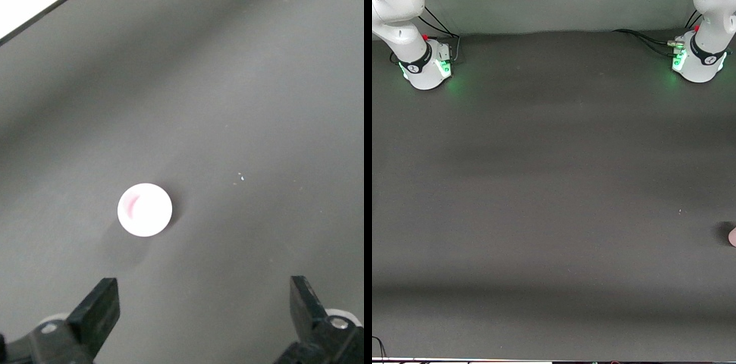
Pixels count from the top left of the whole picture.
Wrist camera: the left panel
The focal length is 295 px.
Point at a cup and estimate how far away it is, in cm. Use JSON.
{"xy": [145, 210], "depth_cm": 49.7}
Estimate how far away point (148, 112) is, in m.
0.522
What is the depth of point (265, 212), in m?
0.569
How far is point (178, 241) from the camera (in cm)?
52.0
